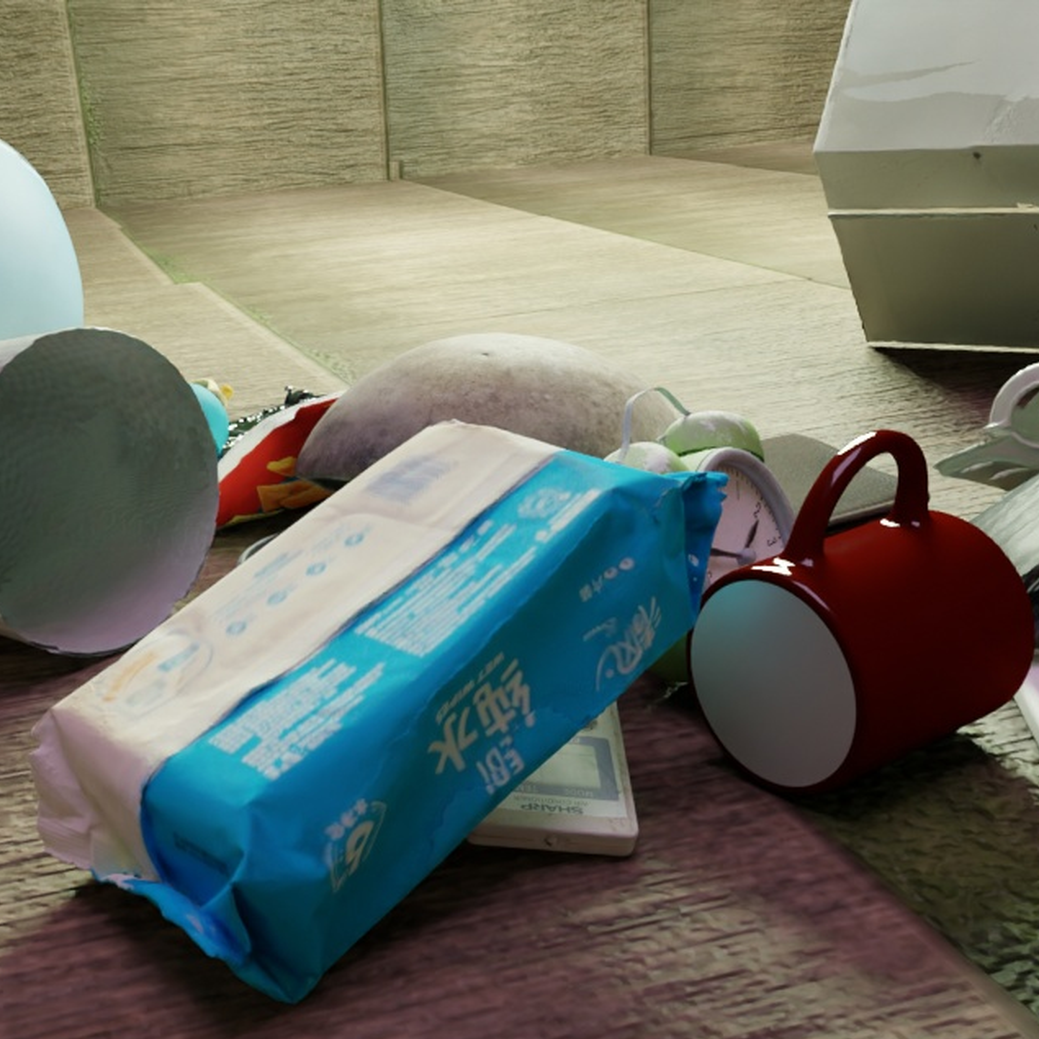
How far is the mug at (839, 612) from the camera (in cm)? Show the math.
Opposite edges: (717, 741), (982, 529)
True size ≈ 10.8 cm
Size in pixels = √((982 − 717)² + (741 − 529)²) = 339 px
Focal length ≈ 1500 px
Distance = focal length × true size ÷ size in pixels = 1500 × 10.8 ÷ 339 = 47.8 cm
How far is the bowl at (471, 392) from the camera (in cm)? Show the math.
Opposite edges: (315, 425), (641, 387)
True size ≈ 13.9 cm
Size in pixels = √((641 − 315)² + (425 − 387)²) = 328 px
Distance = focal length × true size ÷ size in pixels = 1500 × 13.9 ÷ 328 = 63.6 cm
